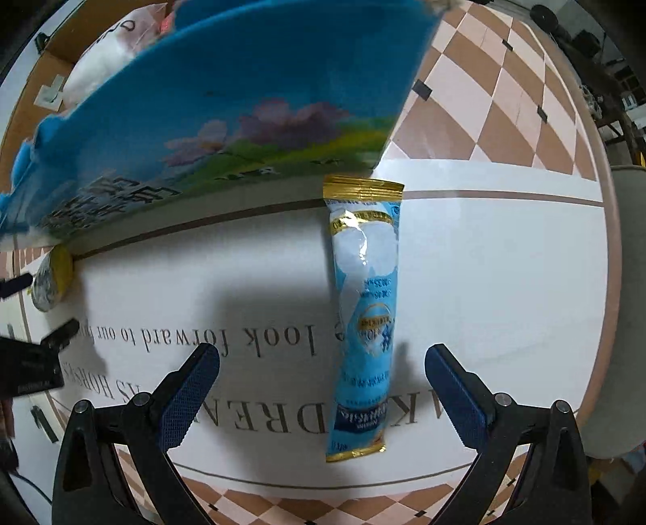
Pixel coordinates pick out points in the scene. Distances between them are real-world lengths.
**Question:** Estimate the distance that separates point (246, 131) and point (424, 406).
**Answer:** 17.9 cm.

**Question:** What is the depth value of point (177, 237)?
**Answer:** 14.0 cm.

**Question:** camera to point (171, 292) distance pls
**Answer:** 14.5 cm.

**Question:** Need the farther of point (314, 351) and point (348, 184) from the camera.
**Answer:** Point (314, 351).

